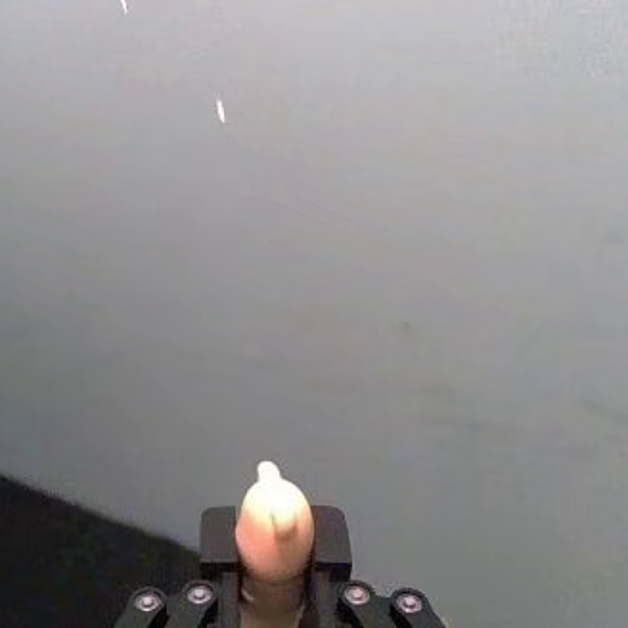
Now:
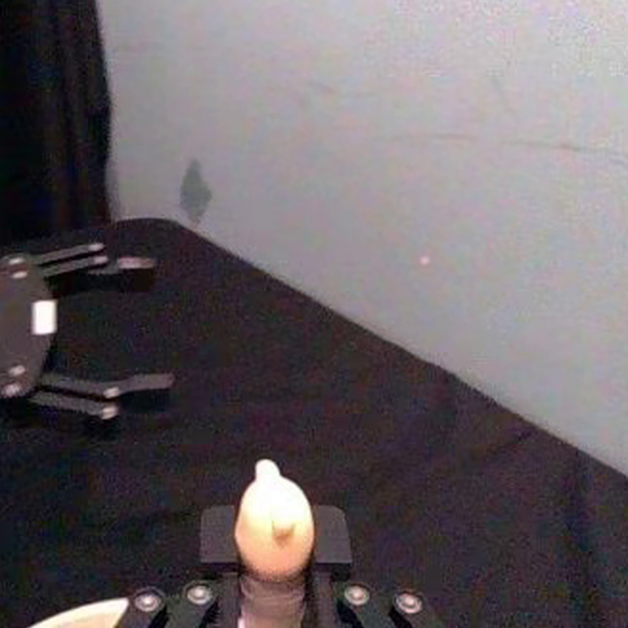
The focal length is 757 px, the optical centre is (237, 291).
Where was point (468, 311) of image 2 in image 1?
[172, 486]
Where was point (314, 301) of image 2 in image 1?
[58, 499]
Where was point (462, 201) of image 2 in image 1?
[149, 401]
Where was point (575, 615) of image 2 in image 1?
out of view
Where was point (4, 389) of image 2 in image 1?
out of view
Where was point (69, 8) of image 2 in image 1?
out of view
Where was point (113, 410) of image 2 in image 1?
out of view
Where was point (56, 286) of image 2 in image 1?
out of view
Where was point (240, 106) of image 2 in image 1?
out of view
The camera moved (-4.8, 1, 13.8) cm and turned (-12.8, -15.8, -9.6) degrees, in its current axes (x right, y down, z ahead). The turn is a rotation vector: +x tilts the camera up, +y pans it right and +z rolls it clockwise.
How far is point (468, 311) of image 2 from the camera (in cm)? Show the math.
In image 1: (172, 486)
Lens distortion: small
Corrected for the turn = (172, 486) rotated by (12.8, 15.8, 9.6) degrees = (364, 318)
Parallax in x = 364 − 468 = -104 px
Pixels from centre = 364 − 237 = 127 px
Depth = (focal length × move right − pixels from centre × move ahead) ÷ parallax = (757 × (-4.8) − 127 × 13.8) ÷ (-104) = (-3633.6 − 1752.6) ÷ (-104) = -5386.2 ÷ (-104) = 51.8 cm
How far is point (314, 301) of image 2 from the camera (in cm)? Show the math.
In image 1: (58, 499)
Lens distortion: small
Corrected for the turn = (58, 499) rotated by (12.8, 15.8, 9.6) degrees = (256, 308)
Parallax in x = 256 − 314 = -58 px
Pixels from centre = 256 − 237 = 19 px
Depth = (focal length × move right − pixels from centre × move ahead) ÷ parallax = (757 × (-4.8) − 19 × 13.8) ÷ (-58) = (-3633.6 − 262.2) ÷ (-58) = -3895.8 ÷ (-58) = 67.2 cm
